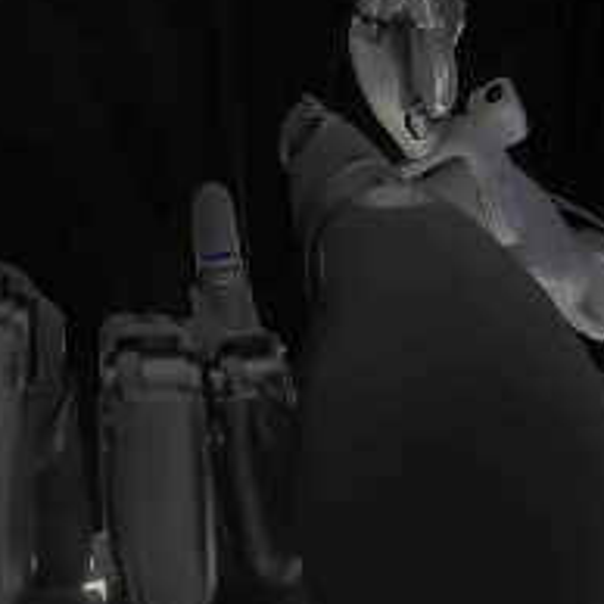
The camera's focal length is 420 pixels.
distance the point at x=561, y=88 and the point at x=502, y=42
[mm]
283
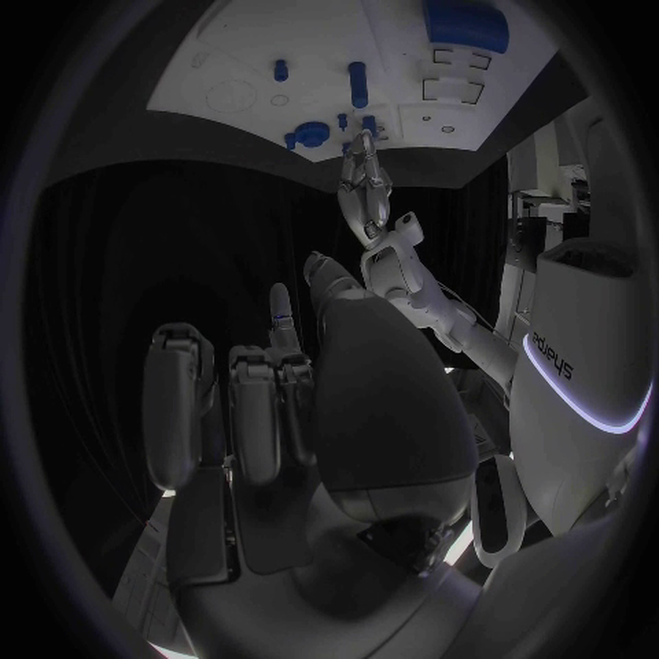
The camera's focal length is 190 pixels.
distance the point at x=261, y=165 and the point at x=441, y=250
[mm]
1298
